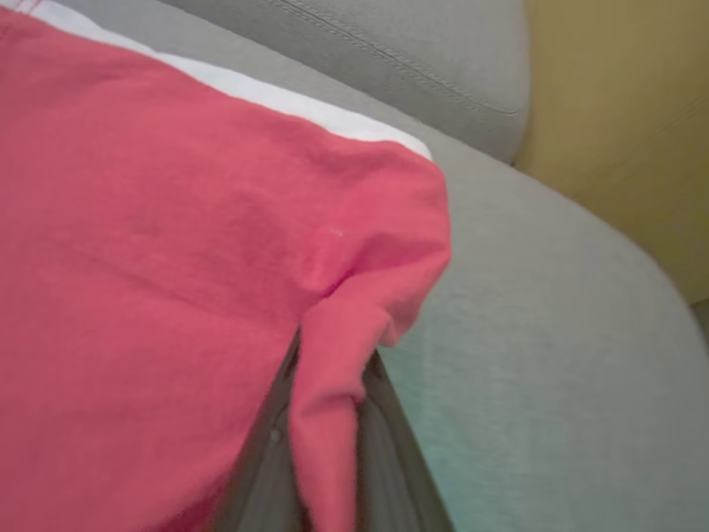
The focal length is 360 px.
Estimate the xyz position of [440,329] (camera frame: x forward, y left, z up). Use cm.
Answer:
(16.3, -3.8, -2.8)

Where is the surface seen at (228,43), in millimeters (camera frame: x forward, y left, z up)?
(224, 77, 135)

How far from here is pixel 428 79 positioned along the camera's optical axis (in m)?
0.36

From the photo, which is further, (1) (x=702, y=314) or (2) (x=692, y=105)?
(1) (x=702, y=314)

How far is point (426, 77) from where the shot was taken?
1.177 feet

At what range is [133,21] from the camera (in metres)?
0.20

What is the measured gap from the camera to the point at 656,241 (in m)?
0.42

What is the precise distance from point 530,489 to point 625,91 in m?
0.40

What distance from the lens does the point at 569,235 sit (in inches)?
10.55

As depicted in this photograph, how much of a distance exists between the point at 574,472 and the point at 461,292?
0.09 meters

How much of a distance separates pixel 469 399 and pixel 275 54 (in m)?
0.23

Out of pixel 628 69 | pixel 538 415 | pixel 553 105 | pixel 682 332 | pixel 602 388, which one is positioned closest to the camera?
pixel 538 415

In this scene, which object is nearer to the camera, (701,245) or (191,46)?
(191,46)

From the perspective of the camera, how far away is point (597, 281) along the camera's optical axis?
0.25m

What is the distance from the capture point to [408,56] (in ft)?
1.16

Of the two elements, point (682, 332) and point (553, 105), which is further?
point (553, 105)

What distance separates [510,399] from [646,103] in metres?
0.35

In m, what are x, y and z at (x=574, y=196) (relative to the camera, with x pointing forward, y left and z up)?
(0.418, -0.238, 0.075)

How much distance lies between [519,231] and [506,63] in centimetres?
27.5

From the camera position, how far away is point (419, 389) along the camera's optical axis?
0.468ft

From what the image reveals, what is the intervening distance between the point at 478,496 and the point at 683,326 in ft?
0.82

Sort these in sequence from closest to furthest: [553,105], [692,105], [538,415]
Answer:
[538,415], [692,105], [553,105]

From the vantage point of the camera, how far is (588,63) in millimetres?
440
